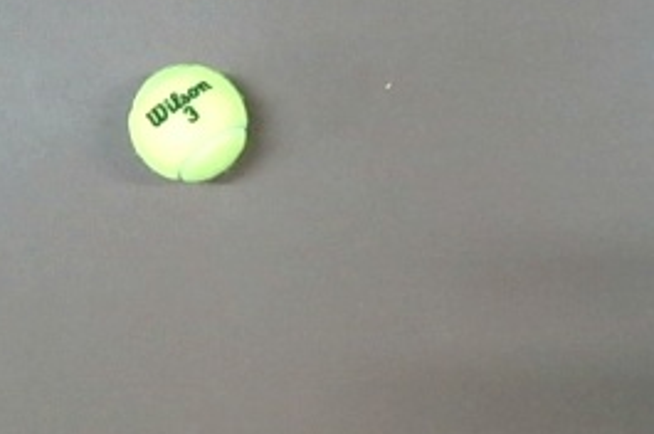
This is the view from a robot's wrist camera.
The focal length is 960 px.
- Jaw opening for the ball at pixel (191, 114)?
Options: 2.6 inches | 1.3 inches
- 2.6 inches
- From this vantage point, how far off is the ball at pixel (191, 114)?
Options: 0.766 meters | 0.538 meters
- 0.538 meters
